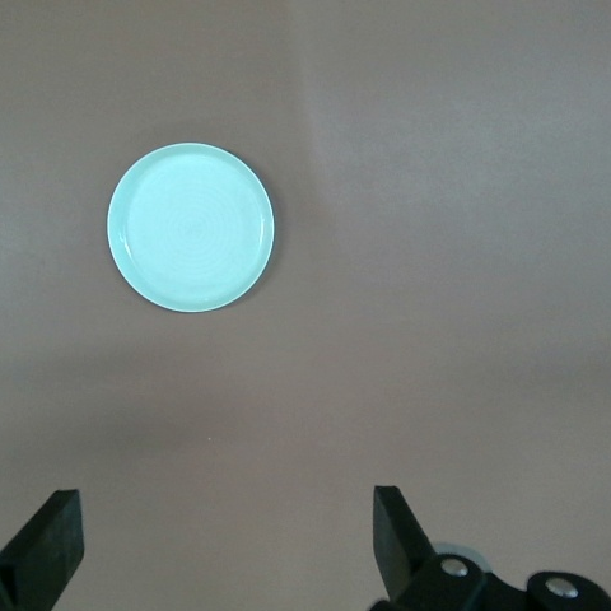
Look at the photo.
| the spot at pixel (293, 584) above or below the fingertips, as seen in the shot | Below |
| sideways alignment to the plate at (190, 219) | Left by 70mm |
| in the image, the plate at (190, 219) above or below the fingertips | Above |
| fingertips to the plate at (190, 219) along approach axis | 403mm |
